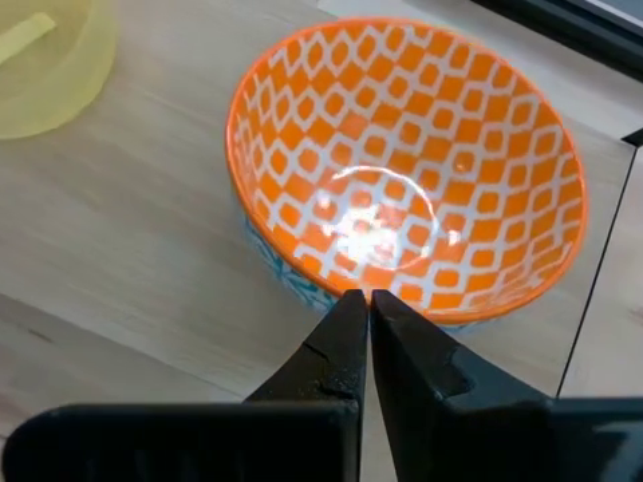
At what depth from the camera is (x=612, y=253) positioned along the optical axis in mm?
260

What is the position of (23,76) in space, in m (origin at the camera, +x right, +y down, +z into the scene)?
(-0.151, -0.083, 0.224)

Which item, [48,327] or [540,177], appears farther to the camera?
[48,327]

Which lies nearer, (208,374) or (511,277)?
(511,277)

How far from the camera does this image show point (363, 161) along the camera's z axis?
0.18 m

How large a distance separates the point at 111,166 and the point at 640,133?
267mm

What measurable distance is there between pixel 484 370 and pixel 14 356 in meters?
0.27

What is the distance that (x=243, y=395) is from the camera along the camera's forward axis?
0.21 meters

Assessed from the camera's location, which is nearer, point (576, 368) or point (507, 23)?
point (576, 368)

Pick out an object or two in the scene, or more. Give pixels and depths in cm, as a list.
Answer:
- bowl [405,201]: 18.3 cm

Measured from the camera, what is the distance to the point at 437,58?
0.531ft

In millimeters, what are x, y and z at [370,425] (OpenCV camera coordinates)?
(26, 96, 226)

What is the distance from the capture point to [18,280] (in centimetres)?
21.1

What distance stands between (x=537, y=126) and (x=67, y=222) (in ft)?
0.70

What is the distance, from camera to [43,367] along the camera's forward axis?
9.70 inches

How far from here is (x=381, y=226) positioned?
179mm

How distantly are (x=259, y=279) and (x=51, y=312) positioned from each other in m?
0.10

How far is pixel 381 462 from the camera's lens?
241 mm
